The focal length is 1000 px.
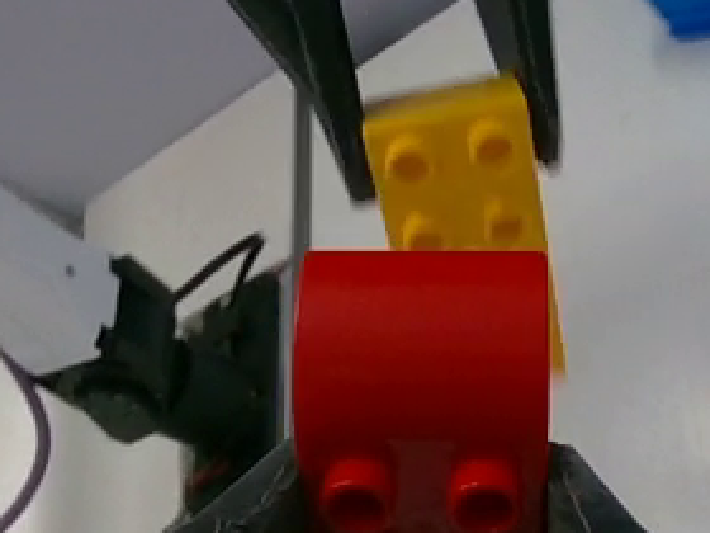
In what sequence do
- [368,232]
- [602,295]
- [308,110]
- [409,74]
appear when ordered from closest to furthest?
[602,295] < [368,232] < [409,74] < [308,110]

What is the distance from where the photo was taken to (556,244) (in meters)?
0.548

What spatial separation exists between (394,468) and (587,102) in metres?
0.487

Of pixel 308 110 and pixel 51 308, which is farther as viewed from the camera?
pixel 308 110

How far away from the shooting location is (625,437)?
0.464 m

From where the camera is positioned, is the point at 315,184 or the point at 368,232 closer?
the point at 368,232

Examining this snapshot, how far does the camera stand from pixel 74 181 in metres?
0.947

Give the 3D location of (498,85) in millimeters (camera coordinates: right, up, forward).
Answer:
(27, 34, 189)

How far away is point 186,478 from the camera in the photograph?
68.5 cm

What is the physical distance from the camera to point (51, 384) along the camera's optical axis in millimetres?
573

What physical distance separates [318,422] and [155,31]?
2.361ft

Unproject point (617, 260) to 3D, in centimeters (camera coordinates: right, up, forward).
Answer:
(13.8, 0.3, 51.3)

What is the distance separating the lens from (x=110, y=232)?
91.1 cm

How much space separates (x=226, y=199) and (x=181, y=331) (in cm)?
11.1

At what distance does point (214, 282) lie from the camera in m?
0.769

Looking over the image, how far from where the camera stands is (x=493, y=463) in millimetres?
122

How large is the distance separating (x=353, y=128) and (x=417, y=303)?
7.7 centimetres

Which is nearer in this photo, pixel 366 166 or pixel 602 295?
pixel 366 166

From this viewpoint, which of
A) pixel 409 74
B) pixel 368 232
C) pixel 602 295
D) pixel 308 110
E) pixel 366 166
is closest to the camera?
pixel 366 166

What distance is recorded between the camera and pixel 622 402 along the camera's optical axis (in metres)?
0.474

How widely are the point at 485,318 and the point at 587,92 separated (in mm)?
490

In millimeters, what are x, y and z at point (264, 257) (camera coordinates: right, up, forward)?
(-63, 5, 730)
